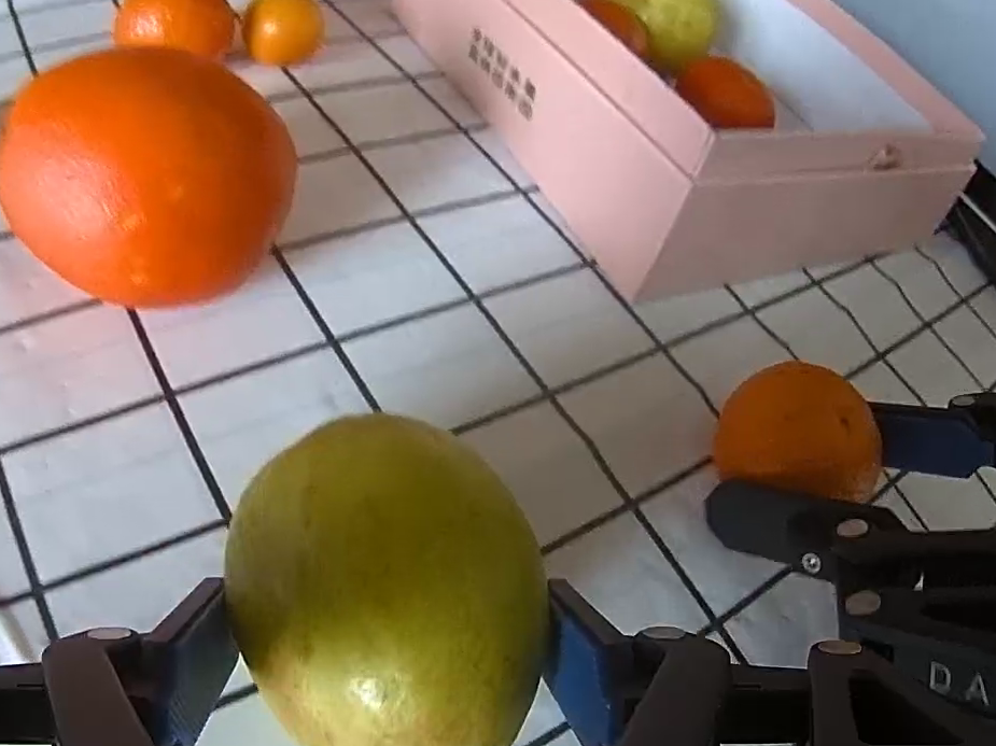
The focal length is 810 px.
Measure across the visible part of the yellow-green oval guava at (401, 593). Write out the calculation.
True size ~ 5.1 cm
Endpoints: (270, 710), (513, 495)
Apparent size = sqrt((513 - 270)**2 + (710 - 495)**2) = 324 px
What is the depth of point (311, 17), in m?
0.29
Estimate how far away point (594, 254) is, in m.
0.26
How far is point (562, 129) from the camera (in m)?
0.26
